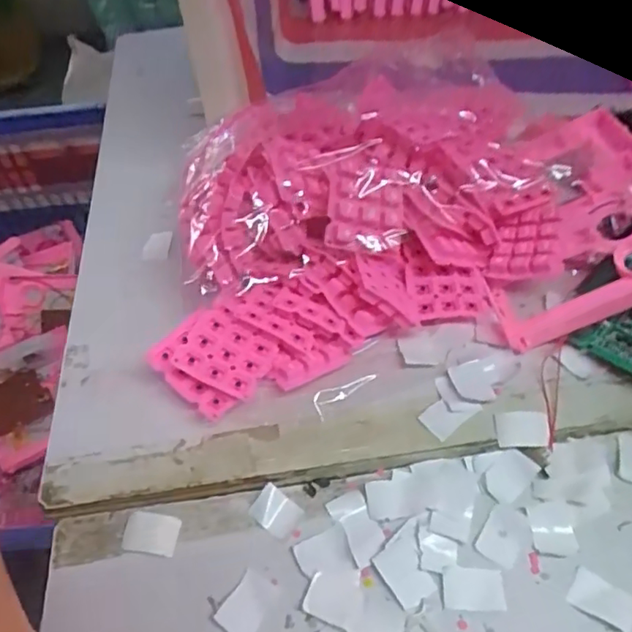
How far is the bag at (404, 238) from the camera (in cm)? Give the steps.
Edge pixels: (150, 350), (550, 193)
True span: about 29.1 cm
Apparent span = sqrt((550 - 150)^2 + (350 - 193)^2) = 430 px
Focal length: about 580 px
Distance from the camera = focal length * true span / apparent span = 580 * 29.1 / 430 = 39.3 cm
